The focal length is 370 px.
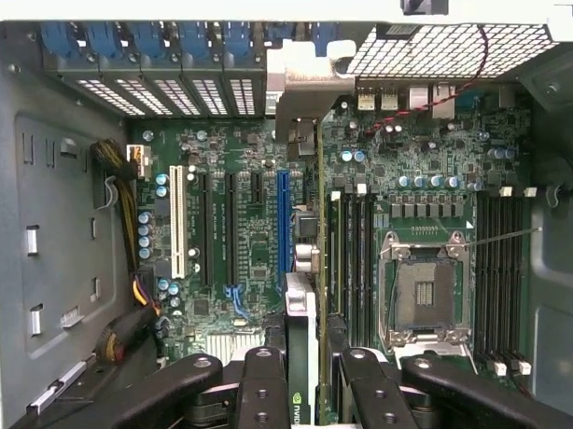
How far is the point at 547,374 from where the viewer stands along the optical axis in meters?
0.293

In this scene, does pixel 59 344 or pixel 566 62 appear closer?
pixel 59 344

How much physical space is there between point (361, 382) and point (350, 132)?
22.9cm

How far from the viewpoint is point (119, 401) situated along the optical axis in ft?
0.269

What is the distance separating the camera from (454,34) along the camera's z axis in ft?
0.609

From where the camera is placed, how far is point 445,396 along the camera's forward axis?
0.302 feet

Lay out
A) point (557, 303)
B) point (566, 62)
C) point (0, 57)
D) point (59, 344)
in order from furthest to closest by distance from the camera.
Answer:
1. point (557, 303)
2. point (566, 62)
3. point (59, 344)
4. point (0, 57)

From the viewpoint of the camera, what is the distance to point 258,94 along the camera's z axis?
226 mm

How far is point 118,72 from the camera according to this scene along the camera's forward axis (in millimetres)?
181

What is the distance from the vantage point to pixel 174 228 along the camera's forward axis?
0.912ft

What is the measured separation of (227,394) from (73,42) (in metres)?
0.168

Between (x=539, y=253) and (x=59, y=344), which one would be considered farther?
(x=539, y=253)

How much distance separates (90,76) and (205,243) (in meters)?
0.145

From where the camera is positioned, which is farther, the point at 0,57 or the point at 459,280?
the point at 459,280

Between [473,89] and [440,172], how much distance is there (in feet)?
0.217

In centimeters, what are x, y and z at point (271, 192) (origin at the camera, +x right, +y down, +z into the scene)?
(-1.2, -1.7, 29.2)

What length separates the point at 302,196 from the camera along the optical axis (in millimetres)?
293

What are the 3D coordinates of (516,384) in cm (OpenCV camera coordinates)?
(18.9, 14.0, 30.1)

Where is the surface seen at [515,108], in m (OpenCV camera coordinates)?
(0.187, -0.087, 0.300)

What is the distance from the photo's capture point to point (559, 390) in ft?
0.925

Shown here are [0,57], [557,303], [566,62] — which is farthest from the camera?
[557,303]

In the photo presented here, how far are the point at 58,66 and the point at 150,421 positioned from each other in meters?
0.172

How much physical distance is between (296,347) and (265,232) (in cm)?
16.6
